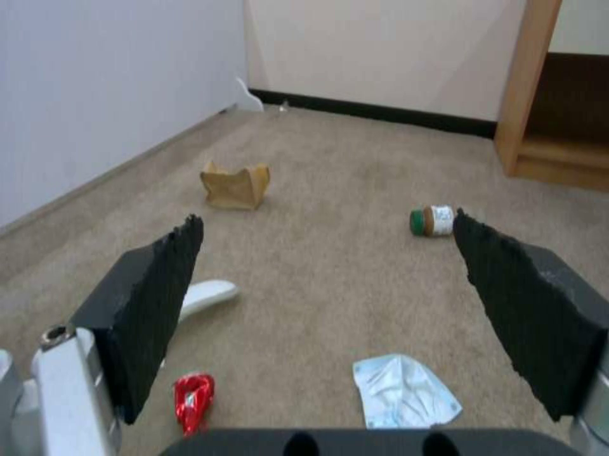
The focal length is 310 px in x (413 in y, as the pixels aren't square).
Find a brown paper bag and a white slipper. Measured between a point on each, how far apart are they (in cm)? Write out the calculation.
Brown paper bag: pixel (235, 185), depth ≈ 75.9 cm
White slipper: pixel (207, 296), depth ≈ 51.6 cm
Difference across the image ≈ 16.6 cm
Depth difference = 75.9 - 51.6 = 24.3 cm
Straight-line distance = sqrt(difference across the image^2 + depth difference^2) = sqrt(16.6^2 + 24.3^2) = 29.4 cm
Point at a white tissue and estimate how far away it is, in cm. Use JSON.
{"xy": [406, 391], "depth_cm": 42.0}
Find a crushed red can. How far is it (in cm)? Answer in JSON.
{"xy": [194, 393], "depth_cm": 38.5}
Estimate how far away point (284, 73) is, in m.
1.45
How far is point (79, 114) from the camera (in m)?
0.80
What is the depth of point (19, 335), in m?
0.50
